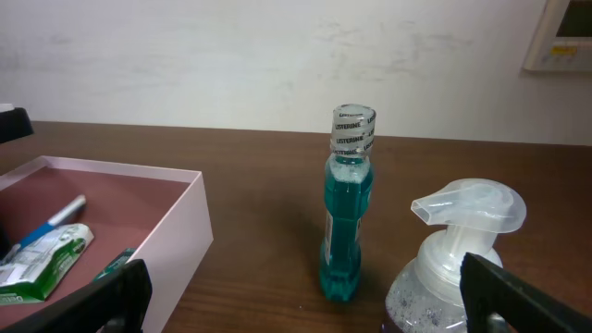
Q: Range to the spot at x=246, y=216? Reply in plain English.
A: The spot at x=246, y=216 has a depth from the camera of 38.9 cm.
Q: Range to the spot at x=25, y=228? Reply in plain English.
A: The spot at x=25, y=228 has a depth from the camera of 32.0 cm.
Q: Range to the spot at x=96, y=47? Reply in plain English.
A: The spot at x=96, y=47 has a depth from the camera of 58.5 cm.
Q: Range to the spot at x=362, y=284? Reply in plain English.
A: The spot at x=362, y=284 has a depth from the camera of 29.7 cm.
